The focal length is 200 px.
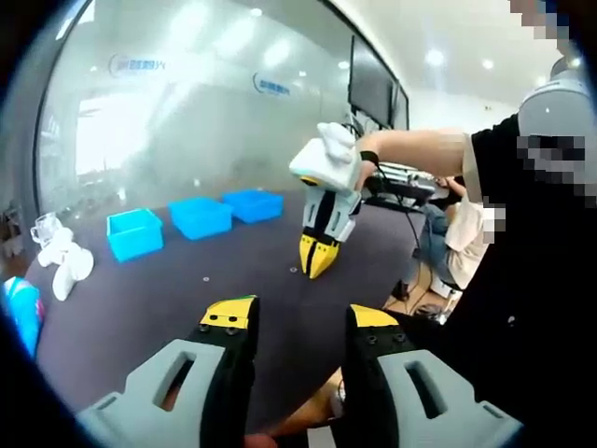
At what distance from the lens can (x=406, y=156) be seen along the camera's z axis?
0.27 m

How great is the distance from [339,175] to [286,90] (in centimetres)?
91.1

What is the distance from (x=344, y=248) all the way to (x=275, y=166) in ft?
2.35

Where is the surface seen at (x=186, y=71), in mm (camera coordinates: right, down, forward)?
(-436, -530, 487)

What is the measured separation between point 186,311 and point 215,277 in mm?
77

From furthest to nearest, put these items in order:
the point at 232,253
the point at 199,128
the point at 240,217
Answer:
the point at 199,128 → the point at 240,217 → the point at 232,253

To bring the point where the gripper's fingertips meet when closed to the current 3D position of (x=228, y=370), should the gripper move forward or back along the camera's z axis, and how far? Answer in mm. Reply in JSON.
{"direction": "back", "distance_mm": 76}

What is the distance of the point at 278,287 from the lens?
247 millimetres

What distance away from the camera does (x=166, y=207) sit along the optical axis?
0.58 meters

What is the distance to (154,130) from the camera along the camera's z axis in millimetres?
484

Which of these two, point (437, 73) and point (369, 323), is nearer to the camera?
point (369, 323)

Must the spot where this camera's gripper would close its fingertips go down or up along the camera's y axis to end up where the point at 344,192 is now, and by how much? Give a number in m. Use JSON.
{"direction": "up", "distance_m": 0.078}

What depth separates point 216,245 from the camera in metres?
0.35

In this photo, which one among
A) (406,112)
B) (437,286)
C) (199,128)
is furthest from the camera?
(406,112)

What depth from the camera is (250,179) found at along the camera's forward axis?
876 mm

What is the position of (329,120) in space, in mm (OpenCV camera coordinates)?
(175, -644, 1241)

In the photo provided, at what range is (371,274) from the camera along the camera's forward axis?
0.28m

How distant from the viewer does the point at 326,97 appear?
1158 mm

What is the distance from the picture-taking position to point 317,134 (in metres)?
1.17

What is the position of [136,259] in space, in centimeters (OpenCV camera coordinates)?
(-29.8, 8.0, 25.0)

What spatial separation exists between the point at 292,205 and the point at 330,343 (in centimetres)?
53.7

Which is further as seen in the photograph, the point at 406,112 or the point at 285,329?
the point at 406,112

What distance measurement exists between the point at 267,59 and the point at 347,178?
909 millimetres

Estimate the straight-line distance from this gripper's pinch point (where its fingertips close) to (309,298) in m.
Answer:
0.12

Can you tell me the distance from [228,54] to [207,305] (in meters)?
0.90

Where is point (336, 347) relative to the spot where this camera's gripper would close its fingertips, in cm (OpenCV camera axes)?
(3.3, 7.6, 3.2)

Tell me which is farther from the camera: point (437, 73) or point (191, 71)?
point (437, 73)
